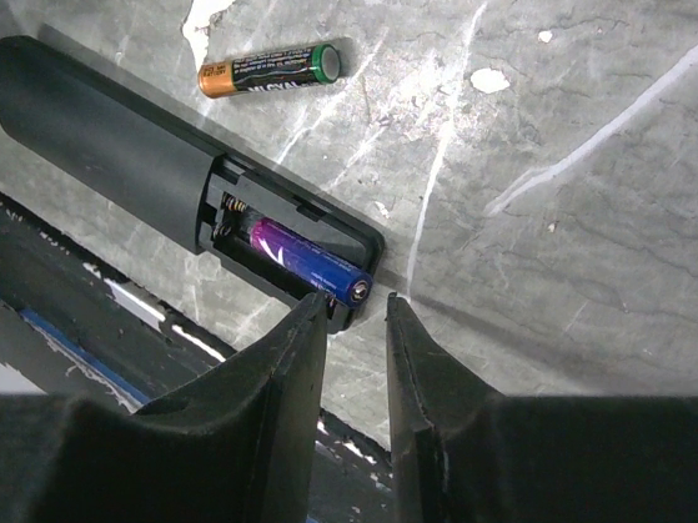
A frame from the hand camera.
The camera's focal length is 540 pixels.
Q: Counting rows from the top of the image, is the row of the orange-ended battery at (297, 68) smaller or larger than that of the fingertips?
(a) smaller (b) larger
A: (a)
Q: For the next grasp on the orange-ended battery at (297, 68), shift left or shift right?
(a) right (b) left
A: (b)
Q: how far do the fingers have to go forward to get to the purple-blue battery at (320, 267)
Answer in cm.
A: 1.0 cm
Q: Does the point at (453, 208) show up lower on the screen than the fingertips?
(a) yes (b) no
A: (b)
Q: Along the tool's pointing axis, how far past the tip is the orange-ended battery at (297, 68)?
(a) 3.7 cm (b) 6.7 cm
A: (a)
